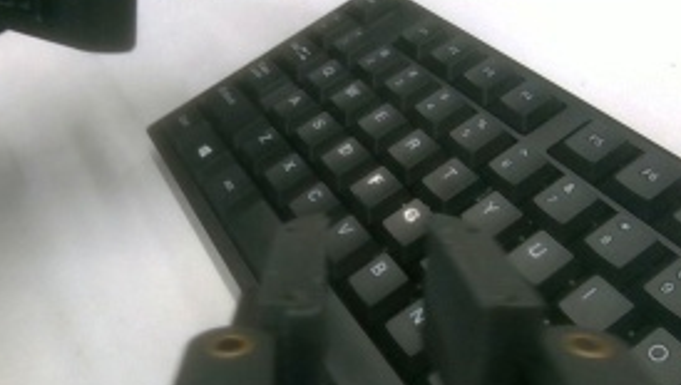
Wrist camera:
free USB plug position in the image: Not in view.
